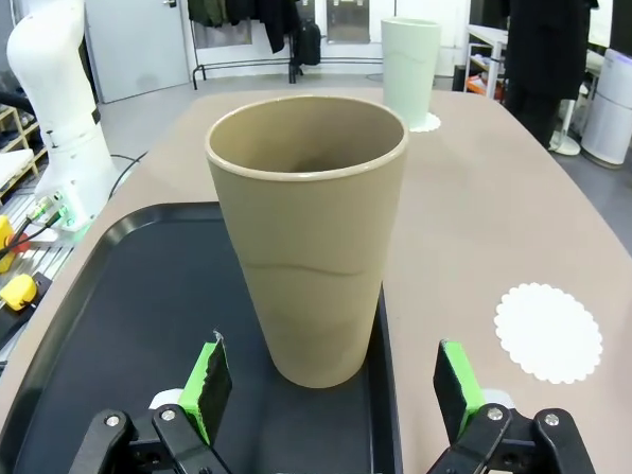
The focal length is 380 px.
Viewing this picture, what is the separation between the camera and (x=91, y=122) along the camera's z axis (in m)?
0.551

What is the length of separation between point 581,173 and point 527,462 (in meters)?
2.798

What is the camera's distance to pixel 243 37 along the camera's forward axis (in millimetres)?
3479

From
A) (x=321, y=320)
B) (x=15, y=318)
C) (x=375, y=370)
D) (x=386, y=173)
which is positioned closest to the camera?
(x=386, y=173)

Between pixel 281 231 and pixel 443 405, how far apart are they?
0.276 feet

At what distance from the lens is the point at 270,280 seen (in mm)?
163

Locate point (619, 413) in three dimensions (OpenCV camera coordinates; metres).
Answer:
(0.214, 0.124, 0.189)

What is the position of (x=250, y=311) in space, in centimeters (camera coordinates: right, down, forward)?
(-4.9, 5.6, 28.3)

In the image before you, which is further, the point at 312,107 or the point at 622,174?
the point at 622,174

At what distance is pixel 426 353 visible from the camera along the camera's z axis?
25.0cm

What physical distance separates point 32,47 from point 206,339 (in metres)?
0.473

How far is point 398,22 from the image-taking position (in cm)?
44.8

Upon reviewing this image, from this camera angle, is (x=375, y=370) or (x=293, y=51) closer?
(x=375, y=370)

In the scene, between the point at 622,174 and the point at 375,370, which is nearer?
the point at 375,370

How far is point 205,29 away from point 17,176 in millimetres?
2290

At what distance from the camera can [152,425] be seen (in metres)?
0.087

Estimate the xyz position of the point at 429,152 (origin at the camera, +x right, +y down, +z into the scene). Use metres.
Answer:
(0.149, -0.112, 0.484)

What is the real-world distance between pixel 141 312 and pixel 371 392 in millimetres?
188

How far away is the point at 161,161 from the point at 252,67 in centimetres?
363.4

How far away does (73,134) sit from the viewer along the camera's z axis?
53.0 centimetres

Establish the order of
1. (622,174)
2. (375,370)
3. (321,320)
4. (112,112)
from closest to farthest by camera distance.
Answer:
(321,320) → (375,370) → (622,174) → (112,112)

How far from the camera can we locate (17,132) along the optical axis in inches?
89.07

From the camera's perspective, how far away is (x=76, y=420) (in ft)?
0.674
